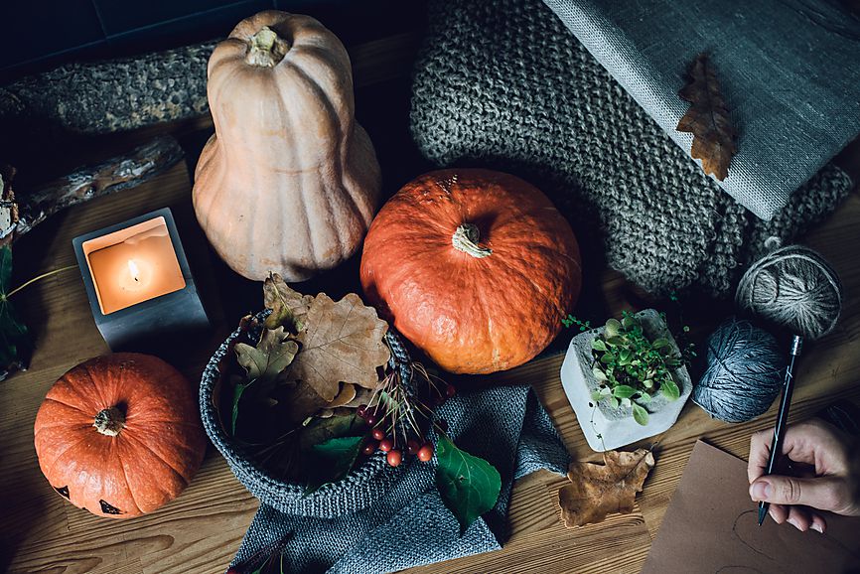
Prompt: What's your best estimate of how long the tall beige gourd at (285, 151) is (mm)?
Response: approximately 241 millimetres

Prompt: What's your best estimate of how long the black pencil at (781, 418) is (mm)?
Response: approximately 177 millimetres

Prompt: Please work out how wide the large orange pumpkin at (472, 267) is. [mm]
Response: approximately 199 millimetres

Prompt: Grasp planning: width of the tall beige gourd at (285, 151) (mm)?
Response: approximately 156 millimetres

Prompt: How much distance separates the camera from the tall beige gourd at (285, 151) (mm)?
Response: approximately 956 millimetres

